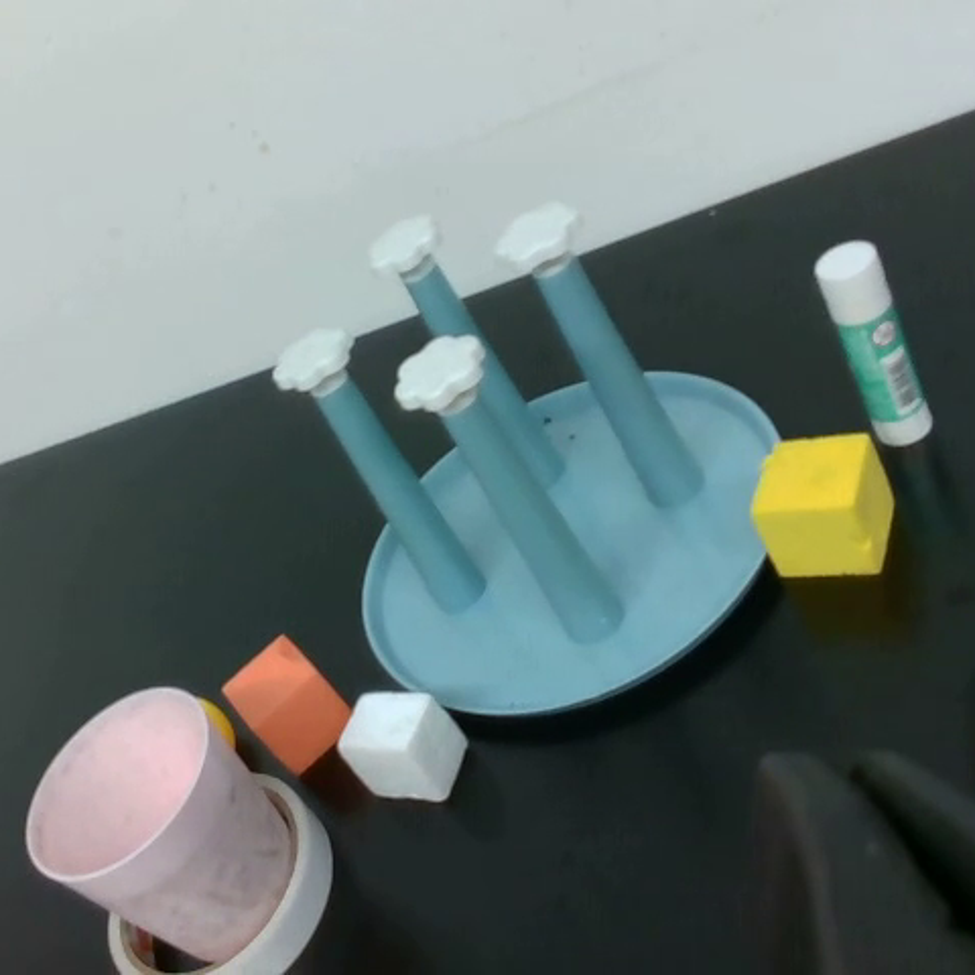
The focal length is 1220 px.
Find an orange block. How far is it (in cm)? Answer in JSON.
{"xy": [281, 695], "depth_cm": 43.2}
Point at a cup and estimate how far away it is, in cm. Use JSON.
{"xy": [159, 783], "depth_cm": 41.1}
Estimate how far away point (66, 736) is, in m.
0.542
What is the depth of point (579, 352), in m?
0.412
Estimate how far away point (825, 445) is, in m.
0.394
